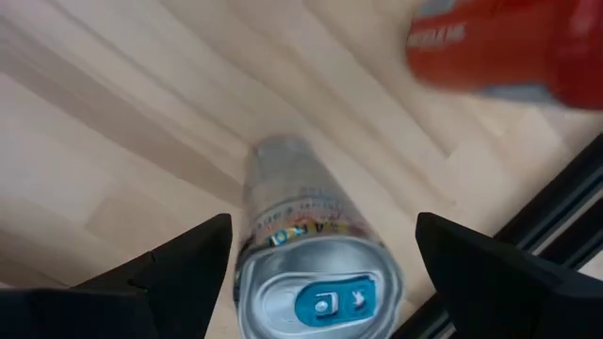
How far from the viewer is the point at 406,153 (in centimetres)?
22.6

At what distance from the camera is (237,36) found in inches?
7.32

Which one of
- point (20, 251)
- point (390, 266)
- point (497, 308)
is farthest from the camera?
point (20, 251)

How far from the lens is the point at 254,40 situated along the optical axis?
188mm

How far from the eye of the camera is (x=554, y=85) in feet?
0.377

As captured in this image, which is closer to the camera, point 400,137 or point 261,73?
point 261,73

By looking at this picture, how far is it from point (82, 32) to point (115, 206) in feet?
0.360

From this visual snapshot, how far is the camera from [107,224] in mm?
212

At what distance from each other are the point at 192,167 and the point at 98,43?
0.090 meters

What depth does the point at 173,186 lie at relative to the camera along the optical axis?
210 mm

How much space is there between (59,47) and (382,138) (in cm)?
20.8

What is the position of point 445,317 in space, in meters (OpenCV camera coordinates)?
(0.126, 0.127, 0.262)

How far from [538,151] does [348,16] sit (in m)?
0.186

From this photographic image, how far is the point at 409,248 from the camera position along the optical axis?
253 mm

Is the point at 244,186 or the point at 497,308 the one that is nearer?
the point at 497,308

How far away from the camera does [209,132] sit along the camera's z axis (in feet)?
0.662

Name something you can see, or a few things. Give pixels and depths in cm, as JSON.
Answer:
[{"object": "slim blue-tabbed can", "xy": [316, 268], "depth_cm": 8.2}]

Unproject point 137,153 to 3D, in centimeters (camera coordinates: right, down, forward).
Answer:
(-10.6, -1.2, 19.9)
